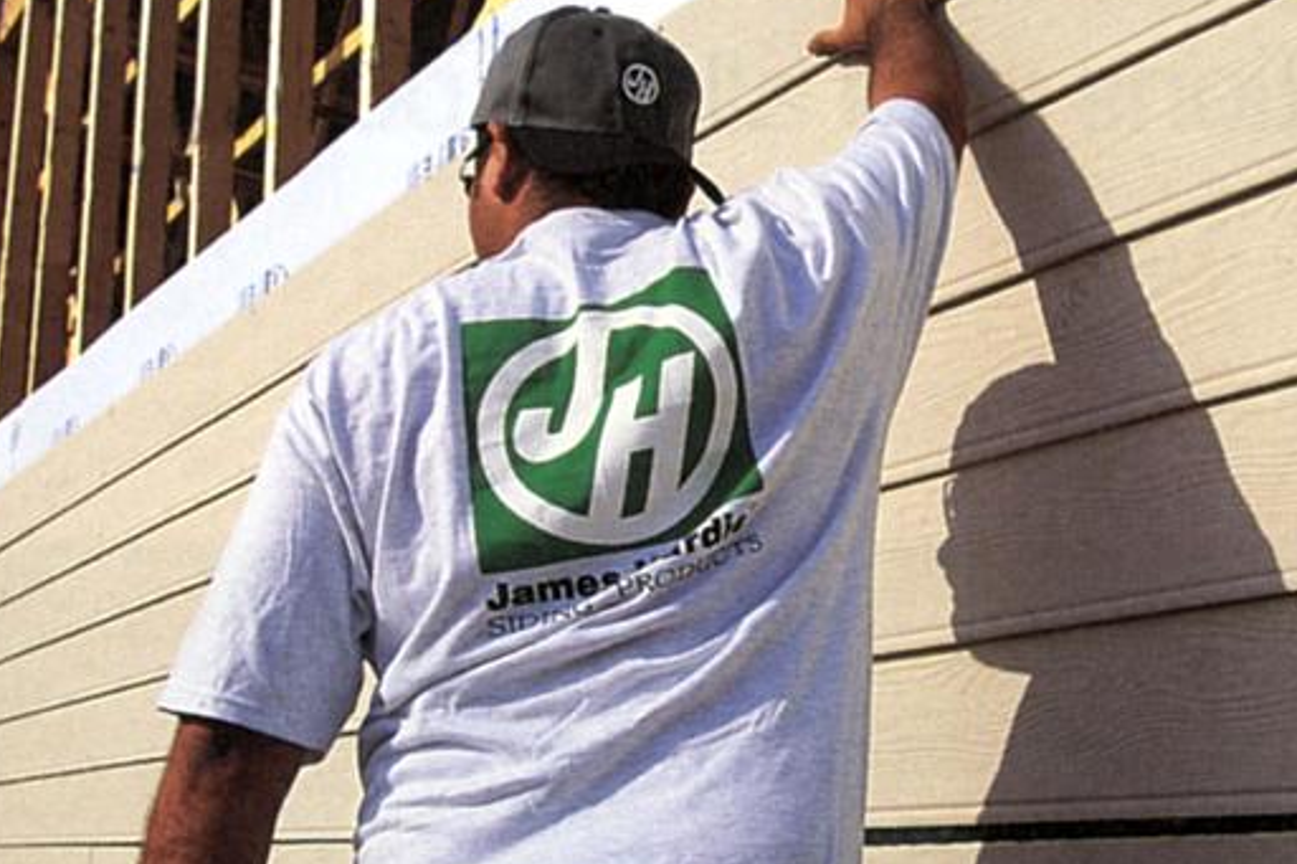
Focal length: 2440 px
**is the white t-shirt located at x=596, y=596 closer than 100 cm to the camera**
no

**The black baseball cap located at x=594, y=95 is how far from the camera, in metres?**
about 2.189 m

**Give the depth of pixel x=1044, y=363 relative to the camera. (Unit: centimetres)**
about 233.9 cm

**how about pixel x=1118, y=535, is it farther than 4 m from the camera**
no

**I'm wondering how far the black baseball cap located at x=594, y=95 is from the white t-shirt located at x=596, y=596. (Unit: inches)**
about 20.1 in

